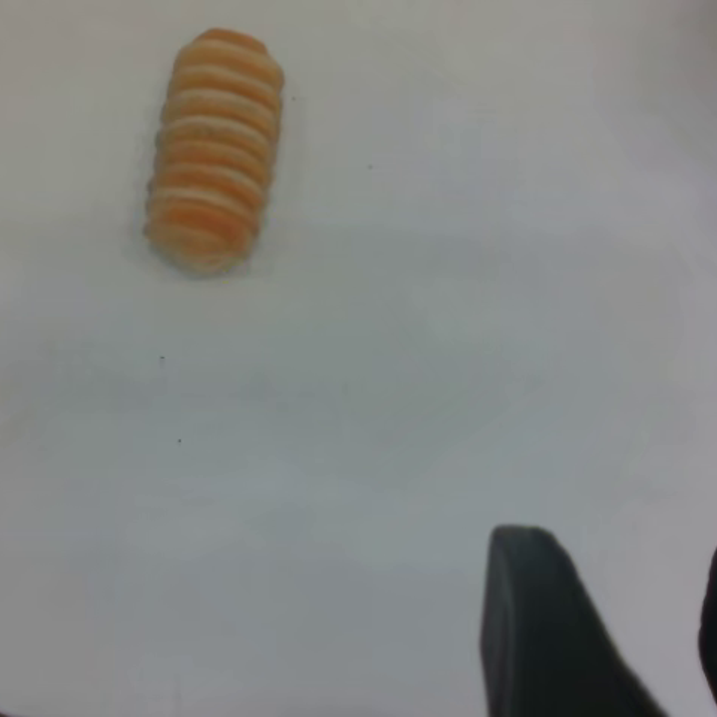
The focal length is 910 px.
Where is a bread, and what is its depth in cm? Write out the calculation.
Pixel: (218, 138)
Endpoints: (157, 141), (273, 163)
Size in pixels = sqrt((273 - 157)^2 + (163 - 141)^2) = 118 px
Real size ≈ 6.2 cm
Distance = focal length * real size / size in pixels = 910 * 6.2 / 118 = 47.8 cm
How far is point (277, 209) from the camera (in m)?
0.504
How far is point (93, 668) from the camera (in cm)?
39.9
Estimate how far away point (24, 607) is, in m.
0.409
